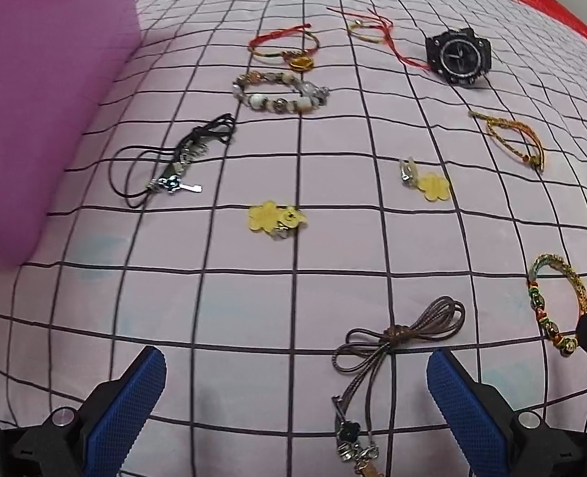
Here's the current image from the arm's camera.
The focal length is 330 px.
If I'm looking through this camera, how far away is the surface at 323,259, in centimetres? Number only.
16.5
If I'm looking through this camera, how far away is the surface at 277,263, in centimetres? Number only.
16.4
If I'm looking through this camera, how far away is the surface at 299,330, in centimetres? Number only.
14.8
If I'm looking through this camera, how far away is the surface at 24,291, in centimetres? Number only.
15.7
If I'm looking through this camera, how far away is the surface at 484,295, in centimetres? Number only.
15.4
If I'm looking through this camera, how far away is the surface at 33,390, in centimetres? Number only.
13.4
